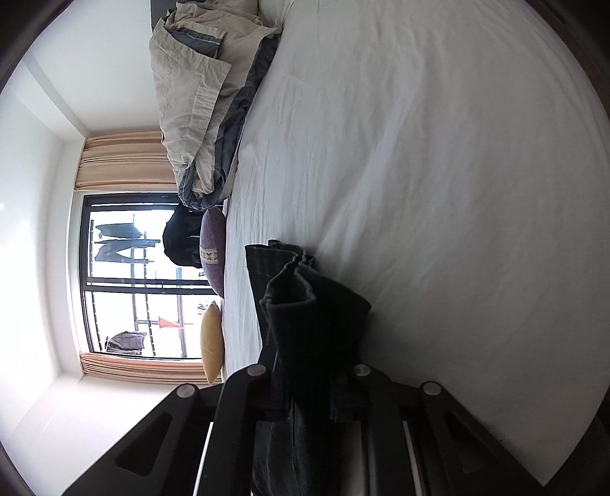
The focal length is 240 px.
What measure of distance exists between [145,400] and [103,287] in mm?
1530

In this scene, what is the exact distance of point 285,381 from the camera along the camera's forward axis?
0.084m

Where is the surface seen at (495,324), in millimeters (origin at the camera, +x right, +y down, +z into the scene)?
(67, 21, 60)

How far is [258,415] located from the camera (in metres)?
0.070

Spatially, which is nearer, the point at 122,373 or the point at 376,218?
the point at 376,218

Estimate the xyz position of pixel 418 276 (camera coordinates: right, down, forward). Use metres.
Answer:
(0.052, 0.006, 0.098)

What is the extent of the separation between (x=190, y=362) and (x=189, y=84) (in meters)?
2.968

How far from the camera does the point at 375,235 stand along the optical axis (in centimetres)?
12.9

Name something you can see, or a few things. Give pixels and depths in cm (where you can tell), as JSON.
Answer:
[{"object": "window", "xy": [134, 275]}, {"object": "yellow cushion", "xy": [212, 343], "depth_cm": 114.9}, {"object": "purple cushion", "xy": [212, 252], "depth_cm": 106.7}, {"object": "pants", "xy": [305, 305], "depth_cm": 8.1}]

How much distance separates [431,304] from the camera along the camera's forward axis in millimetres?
90

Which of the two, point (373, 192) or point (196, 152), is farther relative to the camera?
point (196, 152)

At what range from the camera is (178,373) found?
7.963ft

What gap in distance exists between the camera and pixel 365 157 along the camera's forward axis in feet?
0.449

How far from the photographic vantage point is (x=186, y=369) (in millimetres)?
2484

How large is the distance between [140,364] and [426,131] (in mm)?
3235

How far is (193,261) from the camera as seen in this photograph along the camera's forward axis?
2366mm

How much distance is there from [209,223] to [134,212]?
2582mm

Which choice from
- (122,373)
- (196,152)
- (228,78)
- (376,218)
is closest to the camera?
(376,218)
